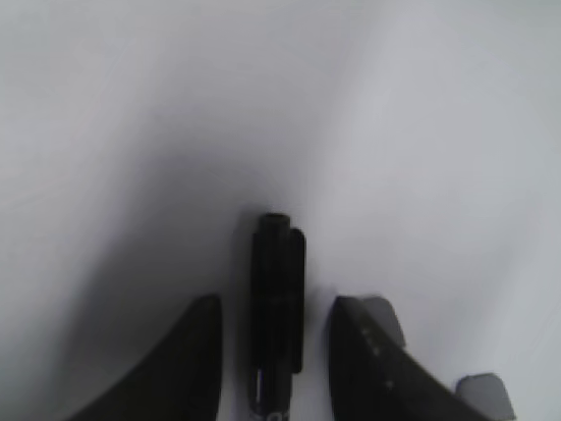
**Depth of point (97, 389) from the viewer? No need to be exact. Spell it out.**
five inches

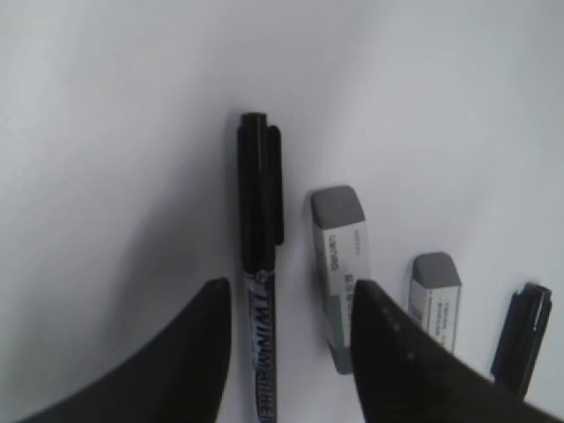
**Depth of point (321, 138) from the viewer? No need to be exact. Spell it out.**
five inches

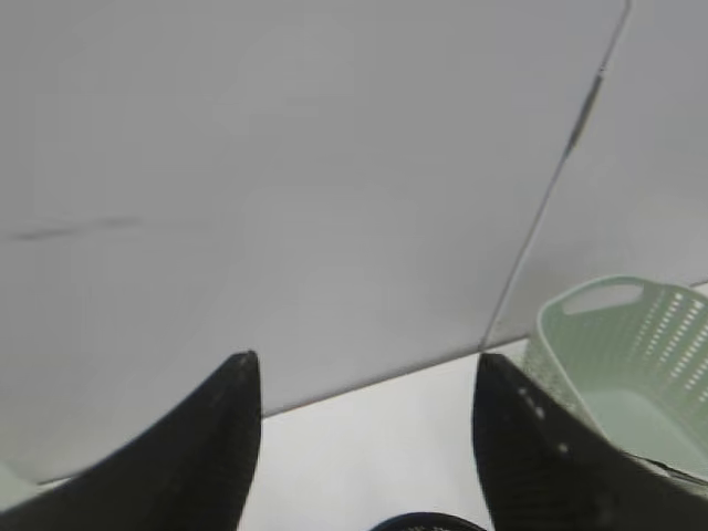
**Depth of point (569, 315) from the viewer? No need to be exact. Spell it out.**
fourteen inches

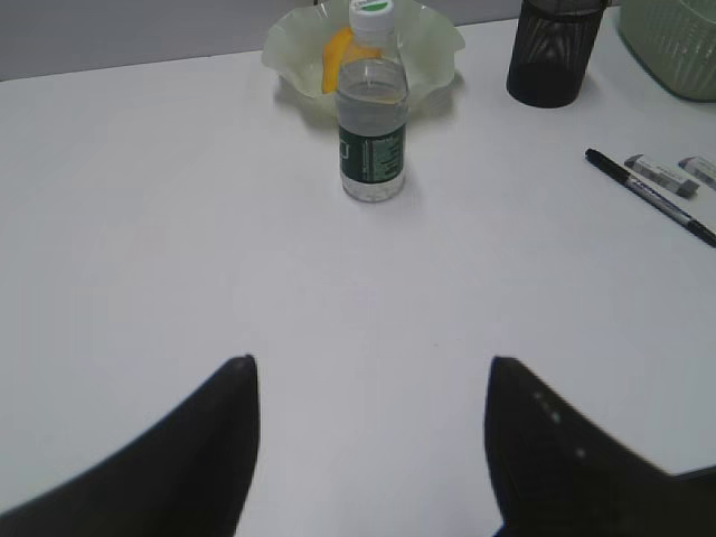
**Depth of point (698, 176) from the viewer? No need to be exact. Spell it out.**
twenty inches

